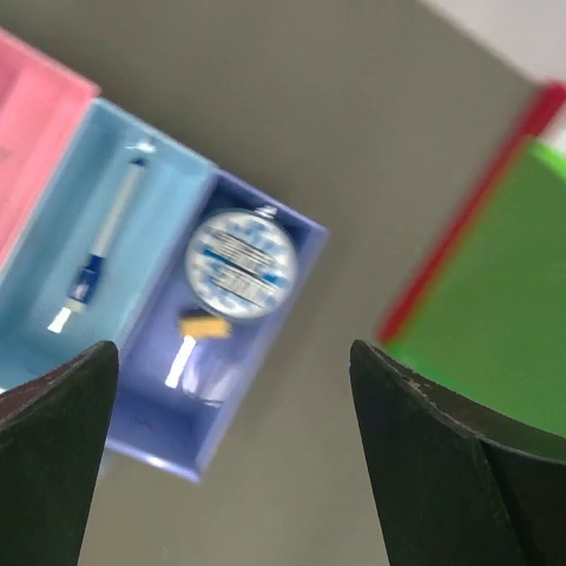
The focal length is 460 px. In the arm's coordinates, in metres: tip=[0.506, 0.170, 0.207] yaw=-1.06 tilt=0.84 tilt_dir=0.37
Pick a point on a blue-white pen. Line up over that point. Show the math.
Blue-white pen: pixel (84, 288)
Going straight down, the gripper lands at: (195, 304)
Gap right in the picture ~ -0.076 m
Gap up in the picture ~ 0.012 m
Picture right, in the arm's axes = (cos(yaw), sin(yaw)) = (cos(-1.06), sin(-1.06)) = (0.489, -0.872)
Picture up, in the arm's axes = (-sin(yaw), cos(yaw)) = (0.872, 0.489)
Move = gap right * picture right + gap up * picture up = -0.076 * (0.489, -0.872) + 0.012 * (0.872, 0.489) = (-0.027, 0.072) m
New position = tip + move = (0.506, 0.170) + (-0.027, 0.072) = (0.479, 0.242) m
Length of the move = sqrt((-0.027)**2 + 0.072**2) = 0.077 m
Lined up to begin with (within 0.02 m)? 0.077 >= 0.02, so no
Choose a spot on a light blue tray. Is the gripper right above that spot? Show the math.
Light blue tray: pixel (11, 348)
Going straight down, the gripper lands at: (195, 304)
Gap right in the picture ~ -0.122 m
Gap up in the picture ~ -0.027 m
Picture right, in the arm's axes = (cos(yaw), sin(yaw)) = (cos(-1.06), sin(-1.06)) = (0.489, -0.872)
Picture up, in the arm's axes = (-sin(yaw), cos(yaw)) = (0.872, 0.489)
Move = gap right * picture right + gap up * picture up = -0.122 * (0.489, -0.872) + (-0.027) * (0.872, 0.489) = (-0.083, 0.093) m
New position = tip + move = (0.506, 0.170) + (-0.083, 0.093) = (0.423, 0.263) m
Length of the move = sqrt((-0.083)**2 + 0.093**2) = 0.125 m
Lined up (within 0.02 m)? 0.125 >= 0.02, so no
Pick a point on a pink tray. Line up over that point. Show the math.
Pink tray: pixel (0, 111)
Going straight down, the gripper lands at: (195, 304)
Gap right in the picture ~ -0.130 m
Gap up in the picture ~ 0.129 m
Picture right, in the arm's axes = (cos(yaw), sin(yaw)) = (cos(-1.06), sin(-1.06)) = (0.489, -0.872)
Picture up, in the arm's axes = (-sin(yaw), cos(yaw)) = (0.872, 0.489)
Move = gap right * picture right + gap up * picture up = -0.130 * (0.489, -0.872) + 0.129 * (0.872, 0.489) = (0.049, 0.176) m
New position = tip + move = (0.506, 0.170) + (0.049, 0.176) = (0.555, 0.346) m
Length of the move = sqrt(0.049**2 + 0.176**2) = 0.183 m
Lined up to begin with (within 0.02 m)? 0.183 >= 0.02, so no
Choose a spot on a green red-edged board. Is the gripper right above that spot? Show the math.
Green red-edged board: pixel (508, 317)
Going straight down, the gripper lands at: (195, 304)
Gap right in the picture ~ 0.246 m
Gap up in the picture ~ -0.011 m
Picture right, in the arm's axes = (cos(yaw), sin(yaw)) = (cos(-1.06), sin(-1.06)) = (0.489, -0.872)
Picture up, in the arm's axes = (-sin(yaw), cos(yaw)) = (0.872, 0.489)
Move = gap right * picture right + gap up * picture up = 0.246 * (0.489, -0.872) + (-0.011) * (0.872, 0.489) = (0.111, -0.220) m
New position = tip + move = (0.506, 0.170) + (0.111, -0.220) = (0.617, -0.050) m
Length of the move = sqrt(0.111**2 + (-0.220)**2) = 0.246 m
Lined up (within 0.02 m)? 0.246 >= 0.02, so no
